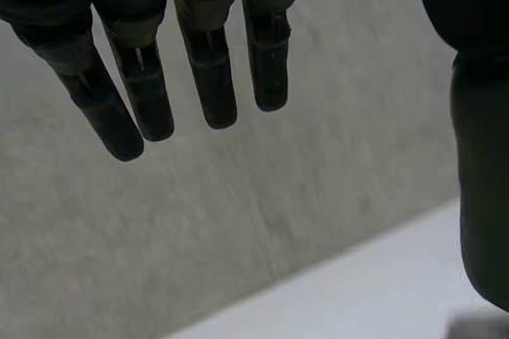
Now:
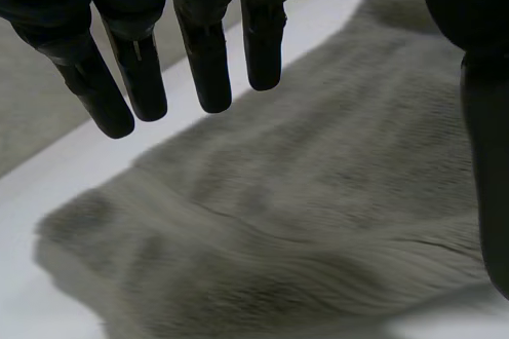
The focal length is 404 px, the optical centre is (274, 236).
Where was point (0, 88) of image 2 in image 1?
[182, 265]
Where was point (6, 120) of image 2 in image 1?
[178, 292]
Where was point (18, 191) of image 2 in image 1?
out of view
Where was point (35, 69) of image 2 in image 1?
[214, 252]
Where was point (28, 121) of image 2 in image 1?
[195, 294]
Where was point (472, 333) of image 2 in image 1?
out of view
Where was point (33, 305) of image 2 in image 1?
out of view
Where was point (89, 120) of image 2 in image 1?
[246, 300]
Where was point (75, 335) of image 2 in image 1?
out of view
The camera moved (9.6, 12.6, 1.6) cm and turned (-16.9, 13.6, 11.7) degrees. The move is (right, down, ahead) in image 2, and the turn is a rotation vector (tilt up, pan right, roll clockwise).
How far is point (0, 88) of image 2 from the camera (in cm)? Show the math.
Same point in image 1: (182, 265)
Lens distortion: small
With the camera's turn undone = (182, 265) rotated by (16.9, -13.6, -11.7) degrees = (67, 173)
Disparity in y = 173 - 88 = 85 px
Pixels from centre = 173 - 236 = -63 px
Depth = (focal length * move down - pixels from centre * move ahead) / disparity = (404 * 12.6 - (-63) * 1.6) / 85 = (5090.4 - (-100.8)) / 85 = 5191.2 / 85 = 61.1 cm
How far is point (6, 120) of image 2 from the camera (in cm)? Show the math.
Same point in image 1: (178, 292)
Lens distortion: small
With the camera's turn undone = (178, 292) rotated by (16.9, -13.6, -11.7) degrees = (72, 202)
Disparity in y = 202 - 120 = 82 px
Pixels from centre = 202 - 236 = -34 px
Depth = (focal length * move down - pixels from centre * move ahead) / disparity = (404 * 12.6 - (-34) * 1.6) / 82 = (5090.4 - (-54.4)) / 82 = 5144.8 / 82 = 62.7 cm
